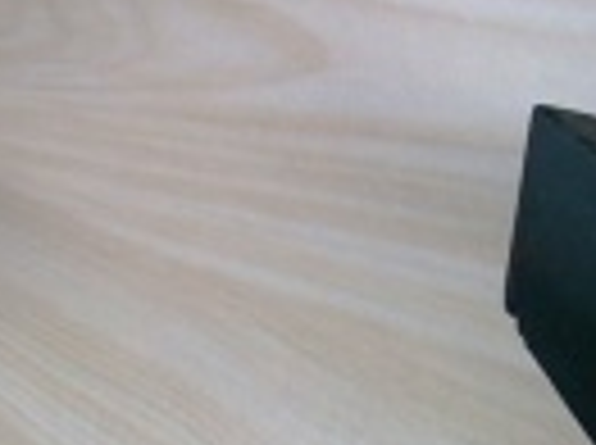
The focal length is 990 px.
- the spot at column 56, row 338 depth value: 237 mm
- the spot at column 348, row 306 distance from lens: 190 mm
- the spot at column 348, row 102 depth (from camera): 204 mm
